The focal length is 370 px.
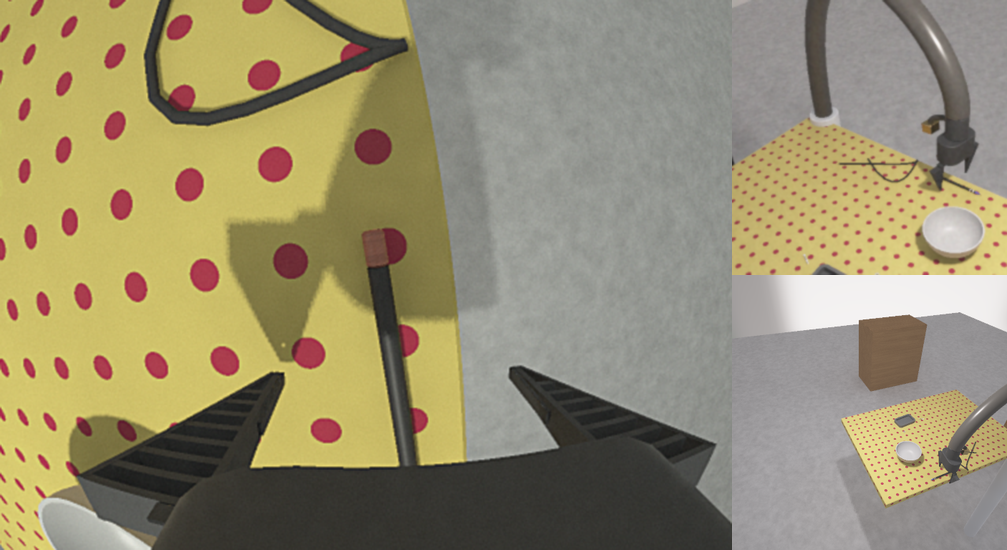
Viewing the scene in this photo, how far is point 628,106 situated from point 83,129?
143.7 cm

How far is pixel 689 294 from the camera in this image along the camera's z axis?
3.459ft

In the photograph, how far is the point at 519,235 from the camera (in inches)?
41.07

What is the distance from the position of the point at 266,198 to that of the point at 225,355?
0.218 ft

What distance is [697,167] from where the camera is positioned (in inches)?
38.18

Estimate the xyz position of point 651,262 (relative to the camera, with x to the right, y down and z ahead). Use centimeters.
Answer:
(103.5, -4.4, 104.0)

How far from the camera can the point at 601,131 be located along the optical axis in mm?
975

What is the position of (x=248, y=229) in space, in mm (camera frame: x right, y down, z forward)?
(-44, -17, 132)

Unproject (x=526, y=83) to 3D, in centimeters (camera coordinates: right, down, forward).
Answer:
(50.3, -59.7, 96.2)

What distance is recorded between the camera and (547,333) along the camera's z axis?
43.01 inches

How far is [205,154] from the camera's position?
0.419 ft

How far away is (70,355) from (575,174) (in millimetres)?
1244

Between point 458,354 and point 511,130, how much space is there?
3.455ft

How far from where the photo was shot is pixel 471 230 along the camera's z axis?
3.432 feet

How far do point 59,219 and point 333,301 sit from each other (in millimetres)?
143

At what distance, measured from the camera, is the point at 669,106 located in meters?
0.937

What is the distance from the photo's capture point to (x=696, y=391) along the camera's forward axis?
1.124 meters

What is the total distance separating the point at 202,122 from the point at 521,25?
4.086 feet
